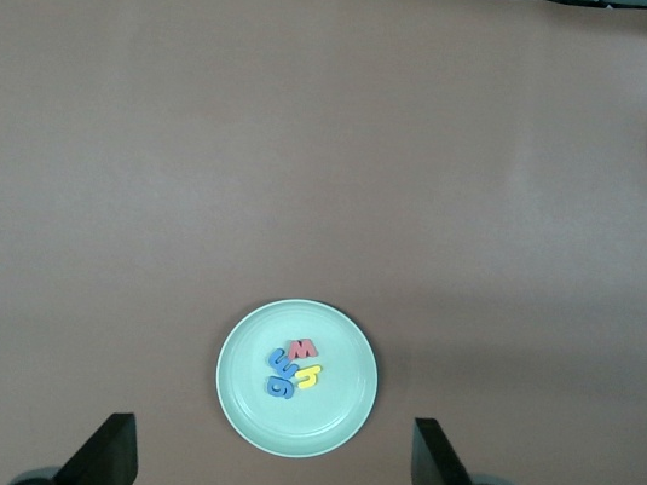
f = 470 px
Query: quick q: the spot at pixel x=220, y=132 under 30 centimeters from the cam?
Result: No
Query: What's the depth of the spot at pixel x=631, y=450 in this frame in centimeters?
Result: 61.3 centimeters
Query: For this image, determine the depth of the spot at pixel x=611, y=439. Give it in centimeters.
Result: 61.2 centimeters
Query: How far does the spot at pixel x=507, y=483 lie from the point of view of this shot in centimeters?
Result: 60.7 centimeters
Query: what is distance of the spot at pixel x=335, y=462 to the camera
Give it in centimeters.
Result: 59.9 centimeters
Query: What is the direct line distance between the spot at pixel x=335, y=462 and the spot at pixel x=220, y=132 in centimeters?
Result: 45.2 centimeters
